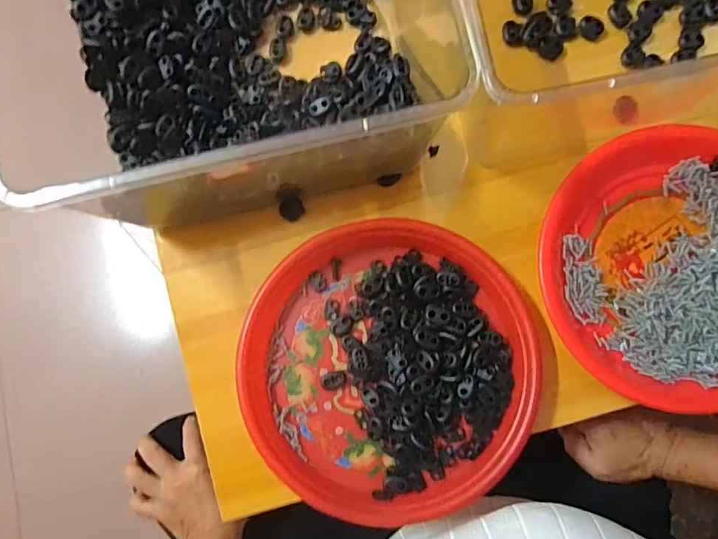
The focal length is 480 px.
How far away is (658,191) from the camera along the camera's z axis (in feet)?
1.374

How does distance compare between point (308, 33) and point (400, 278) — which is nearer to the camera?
point (400, 278)

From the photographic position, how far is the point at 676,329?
38.8cm

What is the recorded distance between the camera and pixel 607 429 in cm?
41.9

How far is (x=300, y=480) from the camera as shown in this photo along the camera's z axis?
36.6 centimetres

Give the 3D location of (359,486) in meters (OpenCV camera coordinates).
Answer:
(0.000, 0.180, 0.379)

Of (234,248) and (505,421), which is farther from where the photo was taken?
(234,248)

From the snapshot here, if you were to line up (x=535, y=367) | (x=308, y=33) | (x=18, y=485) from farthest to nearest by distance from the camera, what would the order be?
(x=18, y=485), (x=308, y=33), (x=535, y=367)

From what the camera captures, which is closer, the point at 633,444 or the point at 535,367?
the point at 535,367

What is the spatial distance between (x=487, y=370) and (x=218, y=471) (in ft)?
0.789

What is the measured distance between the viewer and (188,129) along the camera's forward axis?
418mm

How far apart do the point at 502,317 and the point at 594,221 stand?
117 mm

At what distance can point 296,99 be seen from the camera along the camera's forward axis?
435mm

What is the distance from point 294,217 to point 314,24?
0.594 ft

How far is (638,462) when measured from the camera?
1.368 feet

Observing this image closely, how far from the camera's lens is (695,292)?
392mm

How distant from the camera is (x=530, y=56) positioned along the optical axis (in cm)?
45.1

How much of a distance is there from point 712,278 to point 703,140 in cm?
11.8

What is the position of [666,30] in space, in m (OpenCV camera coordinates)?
(0.276, -0.212, 0.450)

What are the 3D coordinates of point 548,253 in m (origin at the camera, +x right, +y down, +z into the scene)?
(0.156, -0.012, 0.394)

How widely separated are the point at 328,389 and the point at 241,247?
14.7 cm

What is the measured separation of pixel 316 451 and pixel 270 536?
0.161 m

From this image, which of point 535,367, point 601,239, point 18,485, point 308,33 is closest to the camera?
point 535,367
